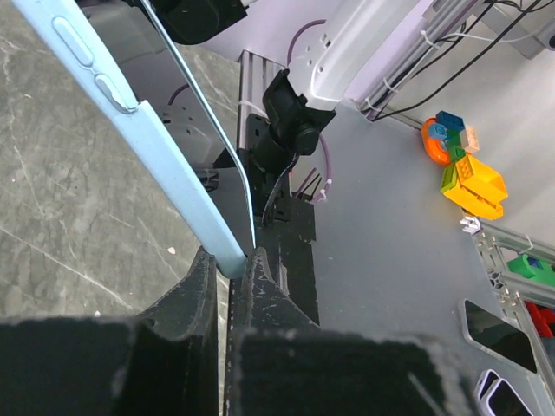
i need the depth for the surface at (82, 221)
Answer in meters. A rough figure will do.
Answer: 0.39
For this image, is the camera closer to the surface at (426, 207) or not, when compared with the surface at (278, 219)?
Answer: No
I need to know: is the surface at (126, 241) over 0.65 metres from the camera?
Answer: No
is the surface at (342, 260) further away than 0.35 metres from cam
Answer: Yes
